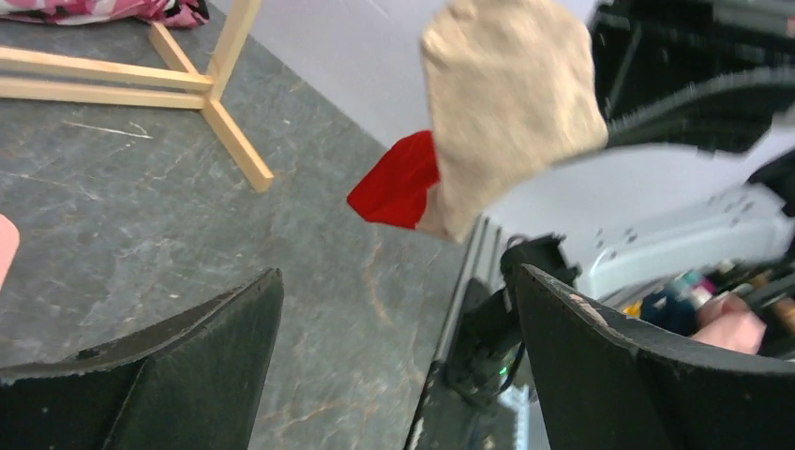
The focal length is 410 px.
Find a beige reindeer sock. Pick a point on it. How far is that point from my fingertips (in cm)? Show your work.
Where the fingertips would meet: at (398, 277), depth ≈ 14.9 cm
Beige reindeer sock: at (506, 47), depth ≈ 17.9 cm
Ahead = object depth - fingertip depth = 17.9 - 14.9 = 3.0 cm
Right of the fingertips ≈ 4.7 cm
Down from the fingertips ≈ -9.8 cm
Total distance = √(ahead² + right² + down²) = √(3.0² + 4.7² + (-9.8)²) = 11.3 cm
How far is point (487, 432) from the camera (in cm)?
40.6
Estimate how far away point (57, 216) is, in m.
0.30
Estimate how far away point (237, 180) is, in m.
0.44
